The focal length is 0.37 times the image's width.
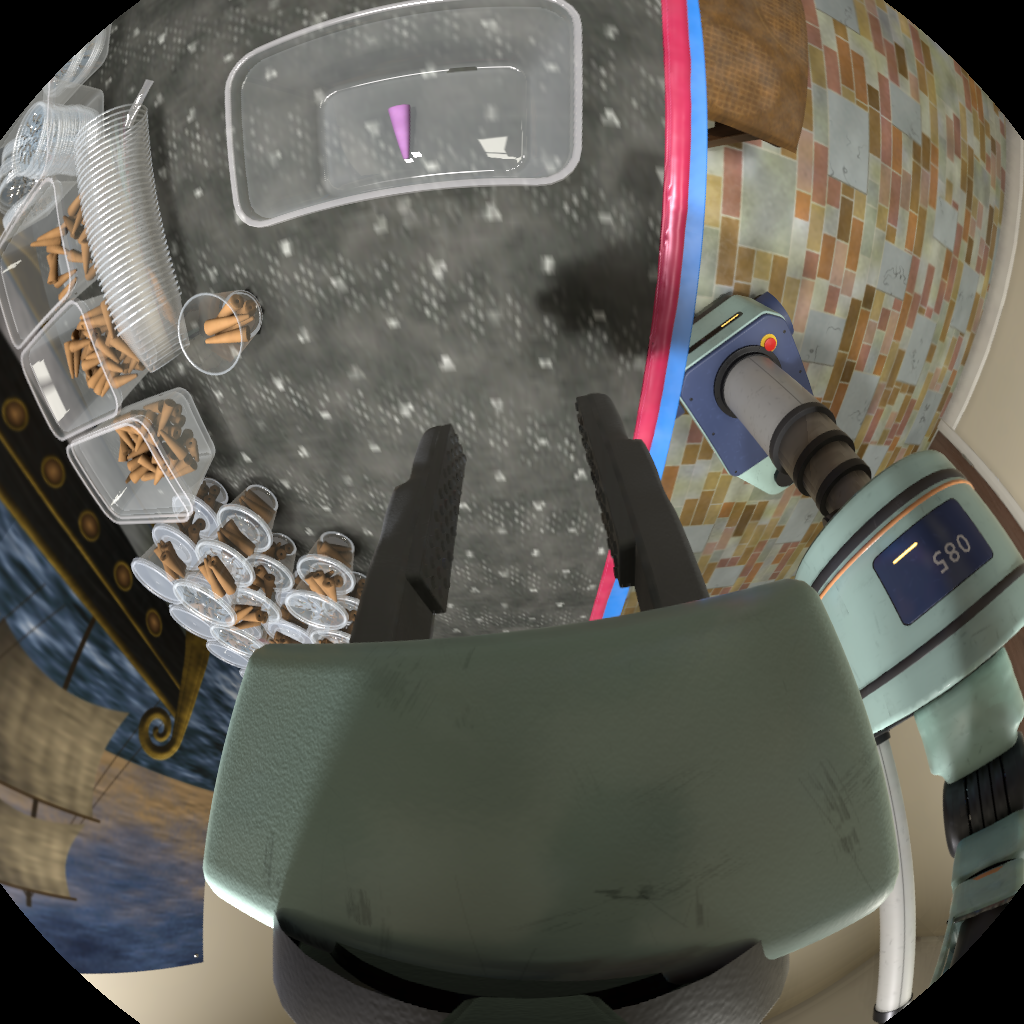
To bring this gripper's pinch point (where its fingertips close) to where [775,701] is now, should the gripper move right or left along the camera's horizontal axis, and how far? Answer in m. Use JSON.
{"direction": "right", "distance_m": 0.025}

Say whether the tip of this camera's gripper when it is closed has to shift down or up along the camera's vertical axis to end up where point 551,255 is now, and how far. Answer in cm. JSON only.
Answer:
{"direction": "up", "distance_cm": 13.8}

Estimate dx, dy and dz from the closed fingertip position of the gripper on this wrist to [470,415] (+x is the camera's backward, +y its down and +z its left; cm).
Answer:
(-17.7, -4.4, 3.6)

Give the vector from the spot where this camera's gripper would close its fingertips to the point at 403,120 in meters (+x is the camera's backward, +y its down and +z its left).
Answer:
(-0.005, -0.200, 0.067)

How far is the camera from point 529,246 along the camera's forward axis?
21.2cm

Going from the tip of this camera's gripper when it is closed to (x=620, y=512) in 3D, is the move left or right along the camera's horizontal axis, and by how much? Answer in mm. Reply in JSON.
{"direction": "right", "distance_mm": 20}

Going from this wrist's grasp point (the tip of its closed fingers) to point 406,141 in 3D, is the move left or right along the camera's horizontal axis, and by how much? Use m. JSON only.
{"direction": "left", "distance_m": 0.067}

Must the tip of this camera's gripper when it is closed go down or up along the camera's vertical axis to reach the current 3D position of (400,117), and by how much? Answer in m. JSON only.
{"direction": "up", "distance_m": 0.201}

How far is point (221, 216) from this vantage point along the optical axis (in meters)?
0.165

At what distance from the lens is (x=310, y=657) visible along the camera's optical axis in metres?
0.047

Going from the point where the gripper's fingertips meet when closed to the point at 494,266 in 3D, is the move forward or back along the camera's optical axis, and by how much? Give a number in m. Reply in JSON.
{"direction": "forward", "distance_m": 0.092}

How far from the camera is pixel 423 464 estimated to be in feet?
0.340

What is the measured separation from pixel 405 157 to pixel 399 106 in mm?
38

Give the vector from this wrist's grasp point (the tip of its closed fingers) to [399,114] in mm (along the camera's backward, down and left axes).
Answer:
(-1, -203, 69)

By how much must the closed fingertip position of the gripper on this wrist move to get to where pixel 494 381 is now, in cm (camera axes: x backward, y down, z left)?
(-15.6, -6.6, 1.6)

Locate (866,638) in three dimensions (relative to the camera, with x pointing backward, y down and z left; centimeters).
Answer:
(-27.8, 14.1, -39.6)

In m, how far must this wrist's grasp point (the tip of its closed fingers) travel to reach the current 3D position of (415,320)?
0.173

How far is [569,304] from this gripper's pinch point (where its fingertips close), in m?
0.163
